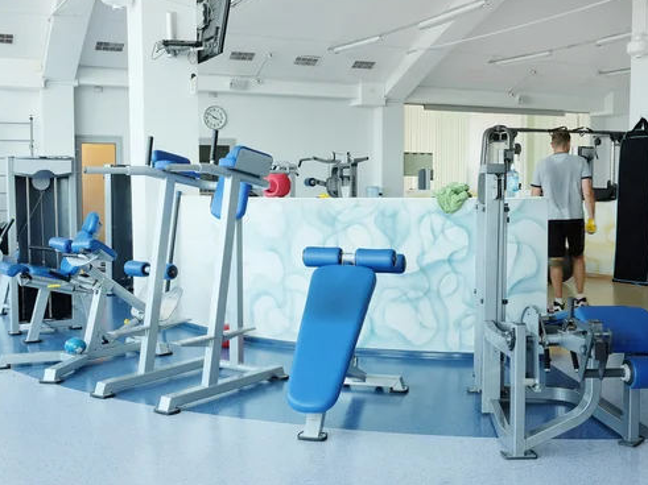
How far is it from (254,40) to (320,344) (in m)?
9.05

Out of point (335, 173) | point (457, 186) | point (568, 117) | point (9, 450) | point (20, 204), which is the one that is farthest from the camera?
point (568, 117)

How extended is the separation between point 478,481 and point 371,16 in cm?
953

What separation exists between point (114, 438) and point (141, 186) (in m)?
3.22

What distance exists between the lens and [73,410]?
3.66m

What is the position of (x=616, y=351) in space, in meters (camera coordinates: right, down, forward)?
(1.28, 0.48, 3.20)

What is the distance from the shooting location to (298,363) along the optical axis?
332cm

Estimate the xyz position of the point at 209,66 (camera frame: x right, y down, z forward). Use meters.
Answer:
(-1.93, -2.96, 12.06)

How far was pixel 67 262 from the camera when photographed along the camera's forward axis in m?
4.66

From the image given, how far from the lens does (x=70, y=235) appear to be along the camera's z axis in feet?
19.2

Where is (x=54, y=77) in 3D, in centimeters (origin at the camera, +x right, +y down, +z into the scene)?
(-409, -251, 1087)

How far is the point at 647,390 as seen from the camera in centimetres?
409

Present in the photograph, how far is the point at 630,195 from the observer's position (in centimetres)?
806

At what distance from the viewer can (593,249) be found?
29.4 feet

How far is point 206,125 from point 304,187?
209 cm

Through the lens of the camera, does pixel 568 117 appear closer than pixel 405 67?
No

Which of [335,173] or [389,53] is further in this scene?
[389,53]

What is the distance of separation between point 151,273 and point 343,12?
8.04 metres

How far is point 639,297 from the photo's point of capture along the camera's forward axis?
7.11m

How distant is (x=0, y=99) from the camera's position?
428 inches

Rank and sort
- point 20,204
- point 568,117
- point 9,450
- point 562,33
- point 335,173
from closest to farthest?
point 9,450 → point 20,204 → point 335,173 → point 562,33 → point 568,117

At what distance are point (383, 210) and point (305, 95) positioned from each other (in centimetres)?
852

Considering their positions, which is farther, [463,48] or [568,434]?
[463,48]
